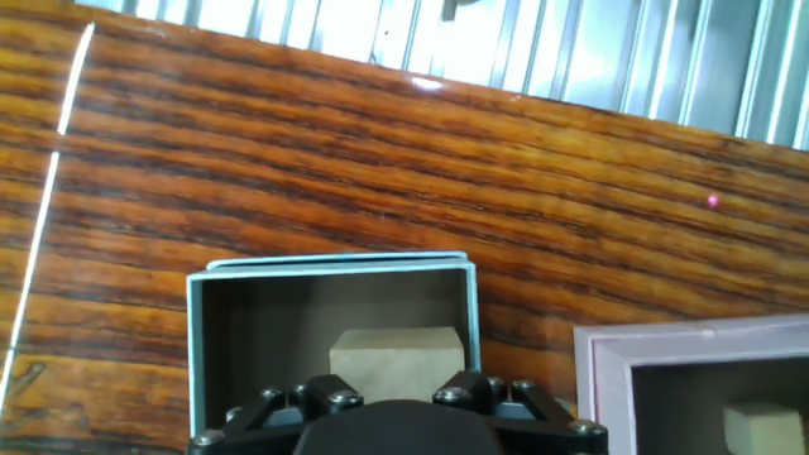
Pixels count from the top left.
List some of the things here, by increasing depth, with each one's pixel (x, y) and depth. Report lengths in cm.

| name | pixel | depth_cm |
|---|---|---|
| pink box | [607, 357] | 30.7 |
| light blue box | [255, 324] | 35.4 |

